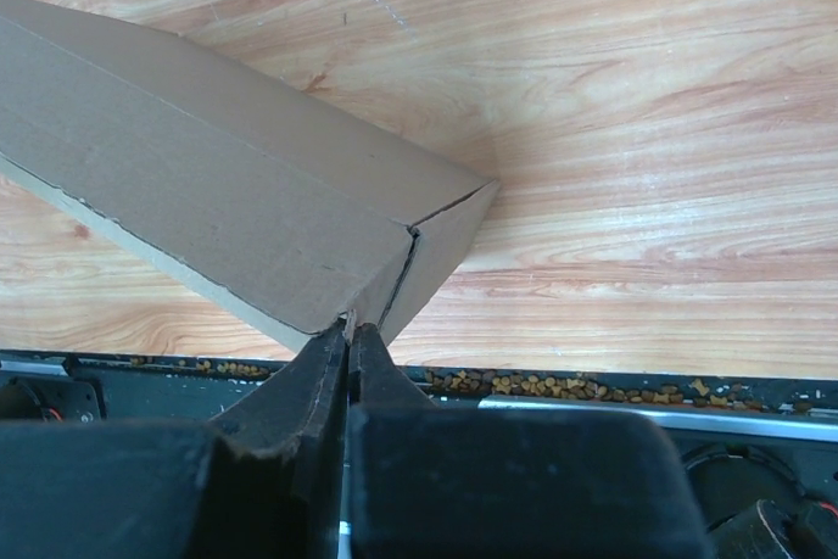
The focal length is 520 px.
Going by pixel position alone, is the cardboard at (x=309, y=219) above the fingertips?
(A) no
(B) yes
B
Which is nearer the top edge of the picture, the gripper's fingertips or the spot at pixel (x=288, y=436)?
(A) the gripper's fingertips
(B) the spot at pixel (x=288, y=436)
A
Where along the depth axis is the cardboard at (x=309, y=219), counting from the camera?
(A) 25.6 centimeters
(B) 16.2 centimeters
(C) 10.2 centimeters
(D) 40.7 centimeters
B
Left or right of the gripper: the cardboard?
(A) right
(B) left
B
